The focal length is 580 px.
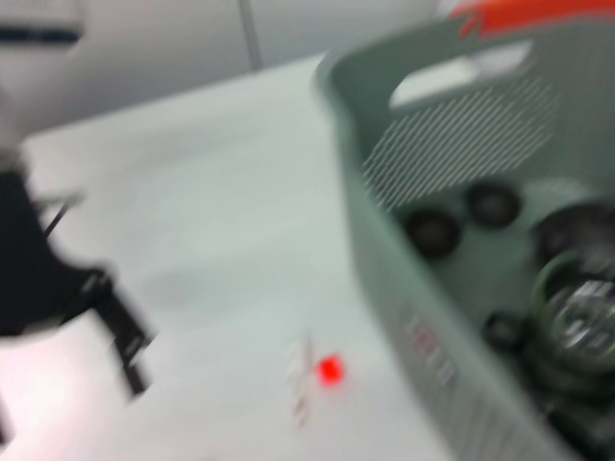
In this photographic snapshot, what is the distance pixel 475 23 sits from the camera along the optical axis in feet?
1.30

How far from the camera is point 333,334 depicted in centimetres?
43.9

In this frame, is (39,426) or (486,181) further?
(486,181)

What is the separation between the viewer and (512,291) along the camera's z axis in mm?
454

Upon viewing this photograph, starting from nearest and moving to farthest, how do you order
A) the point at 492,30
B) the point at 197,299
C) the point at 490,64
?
the point at 492,30, the point at 197,299, the point at 490,64

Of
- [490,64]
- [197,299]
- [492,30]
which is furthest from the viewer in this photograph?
[490,64]

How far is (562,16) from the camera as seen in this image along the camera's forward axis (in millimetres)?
424

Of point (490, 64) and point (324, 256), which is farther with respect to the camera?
point (490, 64)

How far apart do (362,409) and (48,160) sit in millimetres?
423

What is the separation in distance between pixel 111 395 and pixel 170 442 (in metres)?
0.06

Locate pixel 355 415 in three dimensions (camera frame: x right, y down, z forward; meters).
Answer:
(0.028, 0.123, 0.397)

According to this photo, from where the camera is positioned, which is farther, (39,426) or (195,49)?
(195,49)

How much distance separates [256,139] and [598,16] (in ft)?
1.06

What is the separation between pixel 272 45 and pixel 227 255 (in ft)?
1.08

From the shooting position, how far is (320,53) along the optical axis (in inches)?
29.04

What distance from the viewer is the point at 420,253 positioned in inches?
19.02

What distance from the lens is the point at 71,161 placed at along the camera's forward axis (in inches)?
23.89

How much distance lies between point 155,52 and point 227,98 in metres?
0.11

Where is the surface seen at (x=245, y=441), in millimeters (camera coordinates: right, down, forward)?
(-46, 139, 393)

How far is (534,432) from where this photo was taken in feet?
0.76

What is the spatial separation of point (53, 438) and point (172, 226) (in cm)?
20.0

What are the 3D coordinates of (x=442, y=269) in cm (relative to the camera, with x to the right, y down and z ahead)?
(10.5, 2.8, 47.4)

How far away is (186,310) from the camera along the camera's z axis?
469 millimetres
